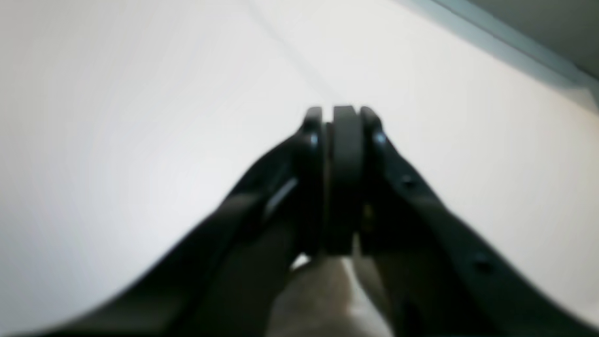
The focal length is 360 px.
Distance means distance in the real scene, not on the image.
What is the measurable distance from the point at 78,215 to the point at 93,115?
66 millimetres

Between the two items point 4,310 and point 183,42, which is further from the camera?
point 183,42

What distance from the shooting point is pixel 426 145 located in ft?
1.11

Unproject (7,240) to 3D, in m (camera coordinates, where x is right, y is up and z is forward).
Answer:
(-0.143, -0.035, 0.189)

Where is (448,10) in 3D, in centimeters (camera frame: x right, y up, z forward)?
(22.7, 24.1, 50.9)

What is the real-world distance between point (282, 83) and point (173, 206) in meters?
0.14

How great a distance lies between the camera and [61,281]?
0.623 feet

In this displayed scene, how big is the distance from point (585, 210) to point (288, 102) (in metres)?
0.38

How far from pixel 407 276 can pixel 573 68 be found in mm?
731

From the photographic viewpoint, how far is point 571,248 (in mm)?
350

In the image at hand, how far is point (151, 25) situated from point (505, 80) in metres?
0.45

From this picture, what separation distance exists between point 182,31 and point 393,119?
201mm

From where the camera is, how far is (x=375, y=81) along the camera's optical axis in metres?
0.36

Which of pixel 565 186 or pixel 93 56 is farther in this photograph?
pixel 565 186

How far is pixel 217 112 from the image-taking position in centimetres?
26.9

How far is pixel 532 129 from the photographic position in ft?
1.42

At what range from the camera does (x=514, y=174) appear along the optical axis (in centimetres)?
37.1

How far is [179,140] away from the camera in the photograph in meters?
0.25

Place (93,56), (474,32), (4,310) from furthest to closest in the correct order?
(474,32)
(93,56)
(4,310)

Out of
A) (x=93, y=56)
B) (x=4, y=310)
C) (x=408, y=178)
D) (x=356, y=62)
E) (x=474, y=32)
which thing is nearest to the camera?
(x=408, y=178)

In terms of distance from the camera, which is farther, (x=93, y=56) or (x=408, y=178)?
(x=93, y=56)

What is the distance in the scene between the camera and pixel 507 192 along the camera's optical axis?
0.35m

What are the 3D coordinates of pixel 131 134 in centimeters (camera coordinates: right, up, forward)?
(-10.7, 2.3, 23.8)
